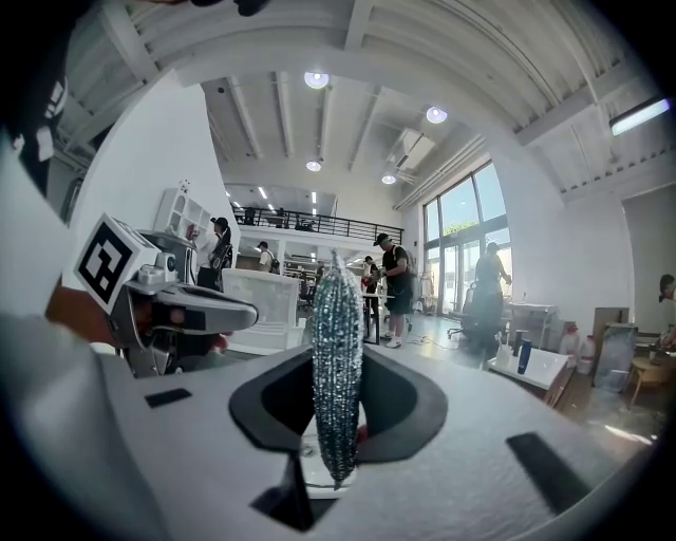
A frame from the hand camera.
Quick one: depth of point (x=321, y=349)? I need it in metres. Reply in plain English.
About 0.08 m from the camera.
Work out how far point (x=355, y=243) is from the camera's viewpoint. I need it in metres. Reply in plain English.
Point (x=355, y=243) sits about 6.13 m away.
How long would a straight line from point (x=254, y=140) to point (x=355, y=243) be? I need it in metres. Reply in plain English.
Close to 5.35 m.
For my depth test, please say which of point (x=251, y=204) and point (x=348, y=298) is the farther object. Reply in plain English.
My answer is point (x=251, y=204).
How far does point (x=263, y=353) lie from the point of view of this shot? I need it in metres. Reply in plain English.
About 0.82 m.
